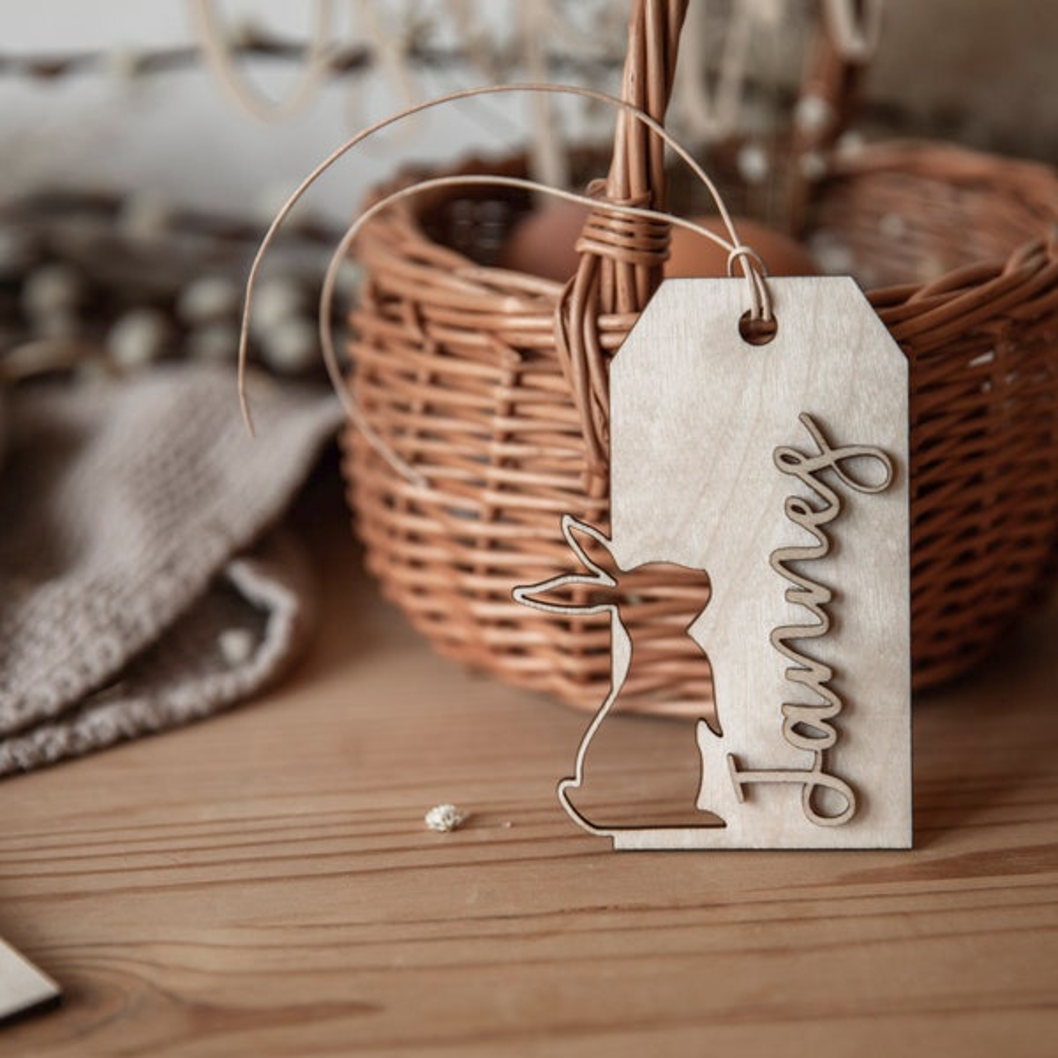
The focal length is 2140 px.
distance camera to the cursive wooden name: 0.351 metres
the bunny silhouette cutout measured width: 0.032 metres
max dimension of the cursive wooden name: 0.064 metres
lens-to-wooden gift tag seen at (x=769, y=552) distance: 0.352 metres
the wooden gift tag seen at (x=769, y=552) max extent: 0.093 metres
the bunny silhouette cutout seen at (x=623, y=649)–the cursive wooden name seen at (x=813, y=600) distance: 0.033 metres
